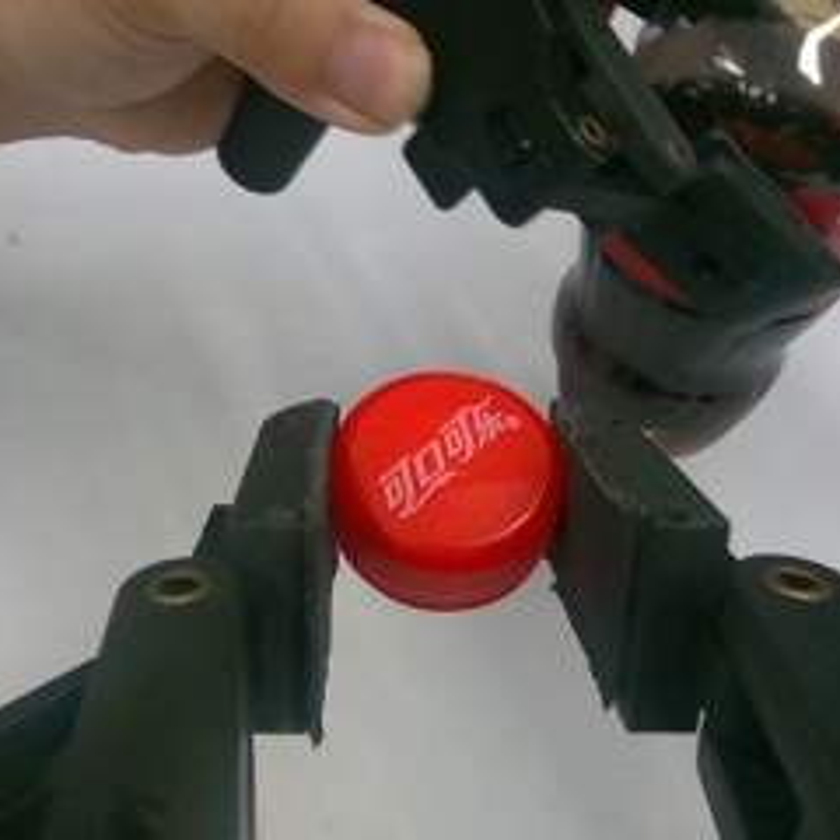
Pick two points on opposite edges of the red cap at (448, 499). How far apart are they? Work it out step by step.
Actual size ≈ 2.8 cm
Endpoints: (448, 372), (448, 610)
Size in the image = 610 − 372 = 238 px
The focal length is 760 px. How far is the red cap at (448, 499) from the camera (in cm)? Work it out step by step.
Depth = focal length × actual size ÷ size in the image = 760 × 2.8 ÷ 238 = 8.9 cm
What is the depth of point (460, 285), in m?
0.321
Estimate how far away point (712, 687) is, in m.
0.074
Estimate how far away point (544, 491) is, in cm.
8.7
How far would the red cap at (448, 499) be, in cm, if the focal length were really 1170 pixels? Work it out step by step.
Depth = focal length × actual size ÷ size in the image = 1170 × 2.8 ÷ 238 = 13.8 cm
